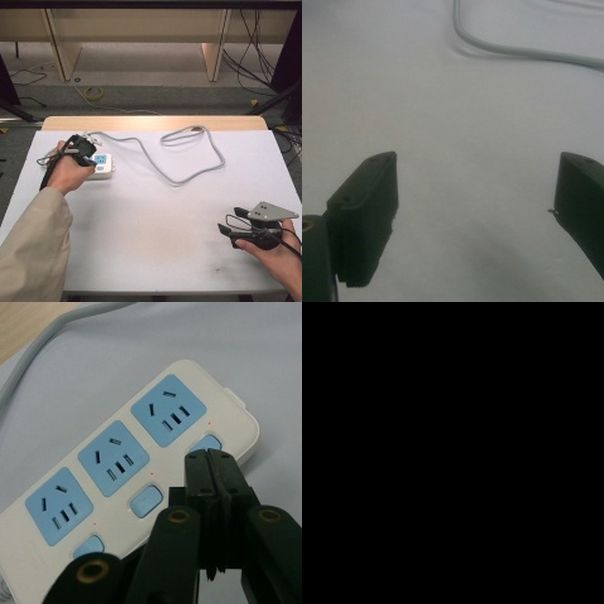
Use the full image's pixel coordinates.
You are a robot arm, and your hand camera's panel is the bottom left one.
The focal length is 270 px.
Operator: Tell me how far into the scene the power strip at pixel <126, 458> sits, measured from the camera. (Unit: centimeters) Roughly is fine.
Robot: 16 cm
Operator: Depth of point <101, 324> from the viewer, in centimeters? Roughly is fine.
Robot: 23 cm
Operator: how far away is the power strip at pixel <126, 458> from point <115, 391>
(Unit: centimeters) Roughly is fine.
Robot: 7 cm
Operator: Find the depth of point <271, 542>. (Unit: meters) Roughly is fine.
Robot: 0.06 m
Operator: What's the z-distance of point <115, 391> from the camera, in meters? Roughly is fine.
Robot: 0.21 m
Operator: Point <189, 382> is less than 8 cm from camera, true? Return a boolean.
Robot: false
